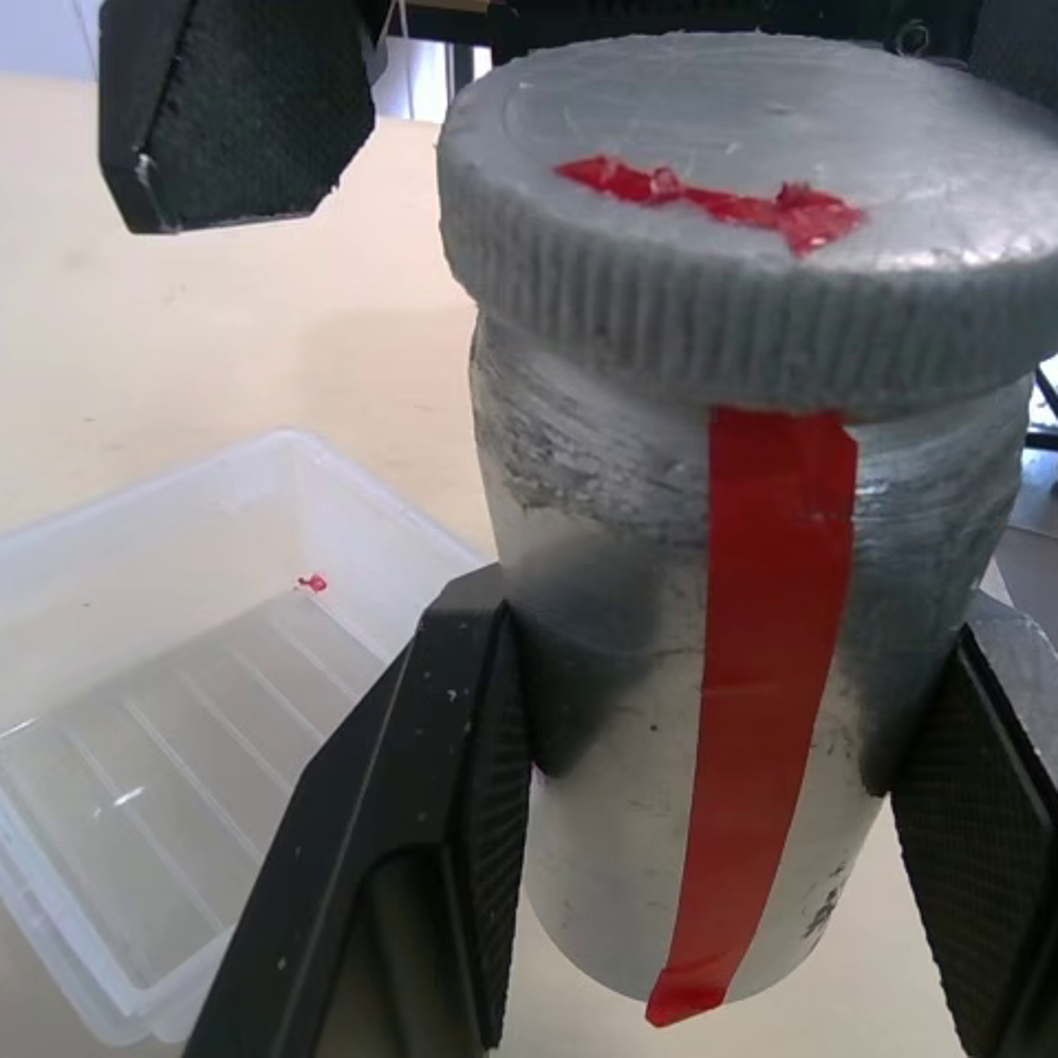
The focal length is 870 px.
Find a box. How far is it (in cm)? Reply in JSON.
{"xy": [137, 794], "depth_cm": 18.0}
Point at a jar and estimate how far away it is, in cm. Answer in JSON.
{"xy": [732, 728], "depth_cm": 6.8}
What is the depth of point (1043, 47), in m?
0.073
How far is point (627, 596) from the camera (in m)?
0.063
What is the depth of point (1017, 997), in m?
0.064
